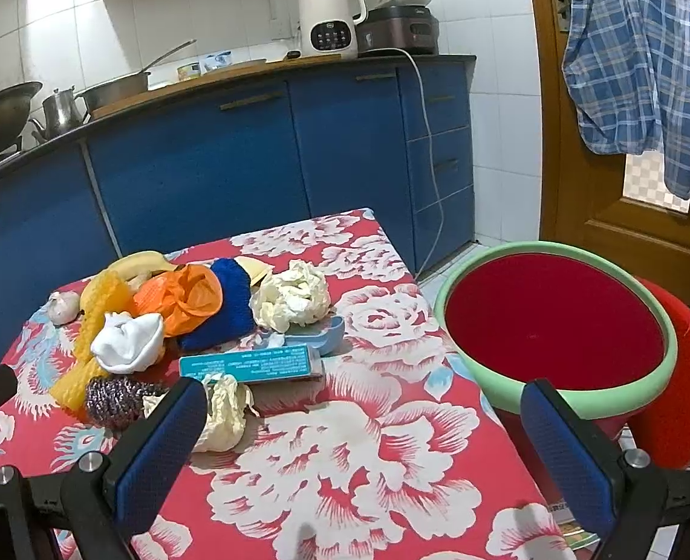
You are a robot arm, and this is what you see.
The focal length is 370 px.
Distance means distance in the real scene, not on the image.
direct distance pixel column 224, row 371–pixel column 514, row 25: 1.332 m
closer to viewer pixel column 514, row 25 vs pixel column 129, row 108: pixel column 129, row 108
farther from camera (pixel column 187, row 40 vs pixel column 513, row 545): pixel column 187, row 40
